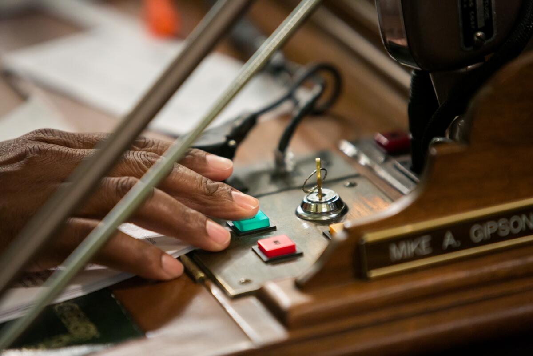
Operator: Which is closer to the camera if you compare pixel column 161, row 131 and the green button seen at column 253, row 222?
Options: the green button seen at column 253, row 222 | pixel column 161, row 131
Robot: the green button seen at column 253, row 222
Operator: What's the as-the-crow-flies distance from the stainless steel plate seen at column 283, row 216 to the green button seen at column 253, row 222?
Options: 12.7 cm | 5.8 cm | 2.6 cm | 27.7 cm
Robot: 2.6 cm
Operator: Give the depth of pixel column 206, row 203 relative to the camera.
Options: 209.8 cm | 63.0 cm | 114.9 cm
Robot: 63.0 cm
Operator: What depth does the camera see the stainless steel plate seen at column 283, row 216 at?
Options: 40.5 cm | 65.3 cm | 25.1 cm | 15.6 cm
Robot: 65.3 cm
Operator: How far from the camera would you say the key lock cylinder is?
Options: 65.2 cm | 16.1 cm | 25.7 cm | 40.9 cm
Robot: 65.2 cm
